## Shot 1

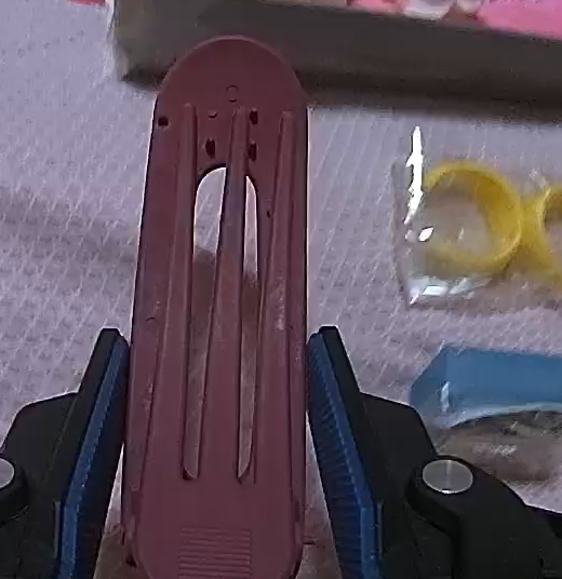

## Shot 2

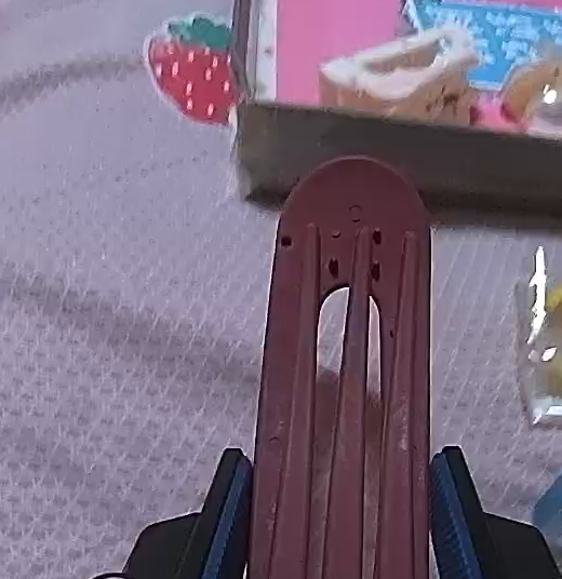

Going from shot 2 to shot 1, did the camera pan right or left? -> Right
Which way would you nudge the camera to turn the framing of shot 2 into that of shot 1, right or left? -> Right
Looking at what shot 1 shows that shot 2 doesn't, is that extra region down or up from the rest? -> Down
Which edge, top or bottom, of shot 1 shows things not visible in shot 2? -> Bottom
